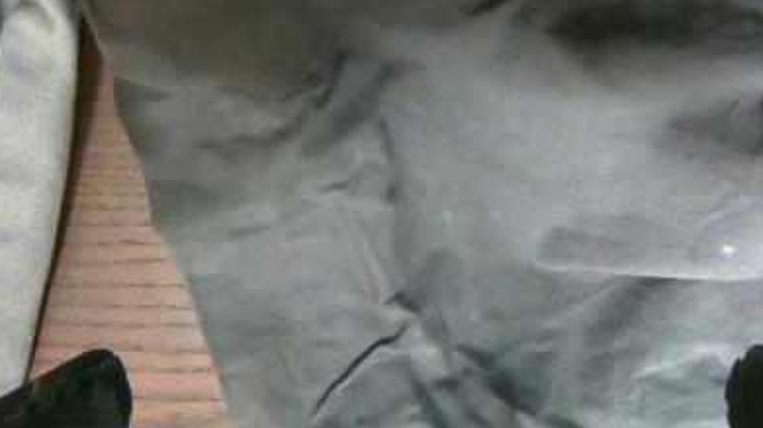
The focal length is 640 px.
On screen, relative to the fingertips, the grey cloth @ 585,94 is higher.
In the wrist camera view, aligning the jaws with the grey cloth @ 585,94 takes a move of 2 in to the right and 0 in up.
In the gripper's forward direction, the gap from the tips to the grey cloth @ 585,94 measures 4 in.
